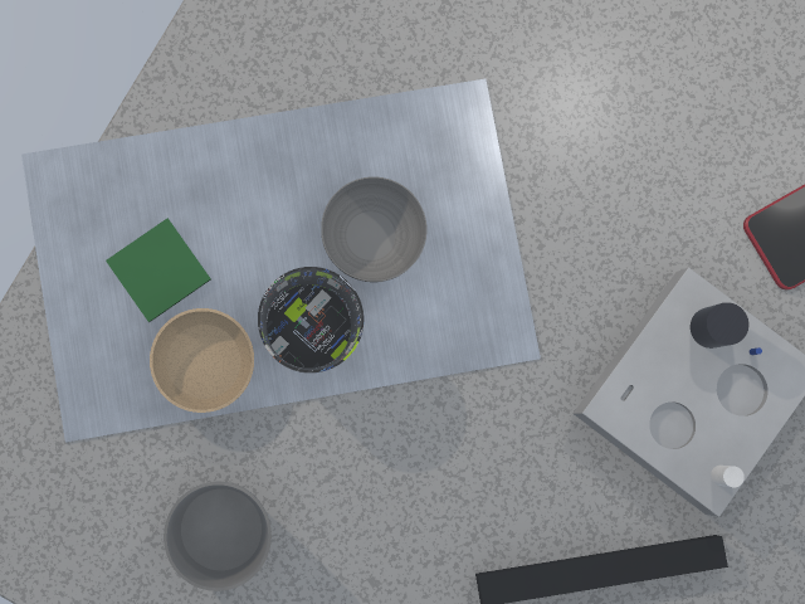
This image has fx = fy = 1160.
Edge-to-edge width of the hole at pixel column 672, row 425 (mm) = 40
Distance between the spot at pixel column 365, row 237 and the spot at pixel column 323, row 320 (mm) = 82
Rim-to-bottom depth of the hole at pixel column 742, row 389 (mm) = 8
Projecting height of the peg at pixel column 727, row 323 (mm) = 38
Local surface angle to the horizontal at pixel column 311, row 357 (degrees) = 0
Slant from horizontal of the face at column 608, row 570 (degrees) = 0
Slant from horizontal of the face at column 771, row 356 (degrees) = 0
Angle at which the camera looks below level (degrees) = 81
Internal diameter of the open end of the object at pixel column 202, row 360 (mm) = 83
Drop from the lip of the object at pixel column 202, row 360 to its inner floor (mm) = 22
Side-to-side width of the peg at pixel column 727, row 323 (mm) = 35
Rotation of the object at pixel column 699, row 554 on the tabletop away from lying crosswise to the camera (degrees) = 9
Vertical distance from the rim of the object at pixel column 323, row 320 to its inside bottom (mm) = 64
